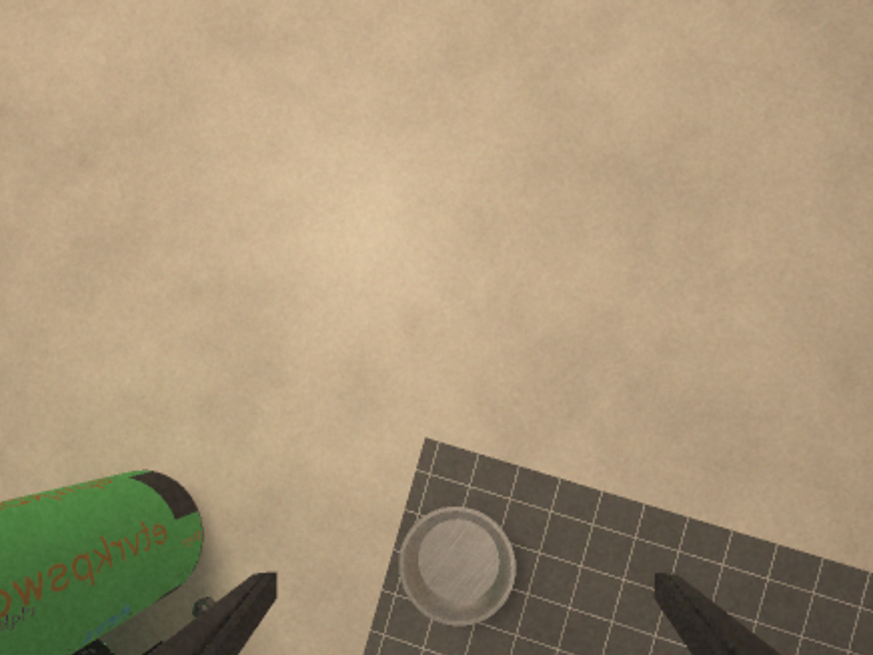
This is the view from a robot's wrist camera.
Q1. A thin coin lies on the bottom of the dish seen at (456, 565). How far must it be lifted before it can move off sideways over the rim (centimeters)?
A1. 0.7

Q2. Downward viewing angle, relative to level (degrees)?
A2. 79

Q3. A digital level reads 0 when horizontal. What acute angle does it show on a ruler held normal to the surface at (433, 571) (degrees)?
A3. 89

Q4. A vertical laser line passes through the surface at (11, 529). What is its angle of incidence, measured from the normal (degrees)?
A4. 90

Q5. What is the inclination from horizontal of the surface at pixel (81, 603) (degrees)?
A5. 90

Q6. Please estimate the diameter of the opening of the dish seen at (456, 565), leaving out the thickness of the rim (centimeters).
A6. 5.1

